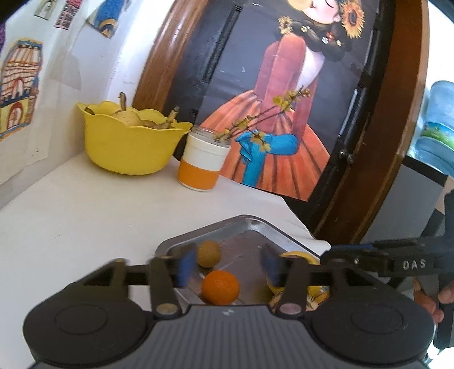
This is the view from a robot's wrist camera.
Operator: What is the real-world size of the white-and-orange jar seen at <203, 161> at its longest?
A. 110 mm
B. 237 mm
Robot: A
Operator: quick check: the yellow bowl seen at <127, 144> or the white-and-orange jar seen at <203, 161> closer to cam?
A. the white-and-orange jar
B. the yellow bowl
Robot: B
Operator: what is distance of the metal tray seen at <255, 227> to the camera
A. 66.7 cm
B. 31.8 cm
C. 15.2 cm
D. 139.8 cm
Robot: B
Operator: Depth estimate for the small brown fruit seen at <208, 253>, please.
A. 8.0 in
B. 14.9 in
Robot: A
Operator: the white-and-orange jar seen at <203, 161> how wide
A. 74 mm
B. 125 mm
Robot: A
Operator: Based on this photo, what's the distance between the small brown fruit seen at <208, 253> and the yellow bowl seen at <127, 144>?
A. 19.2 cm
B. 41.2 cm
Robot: A
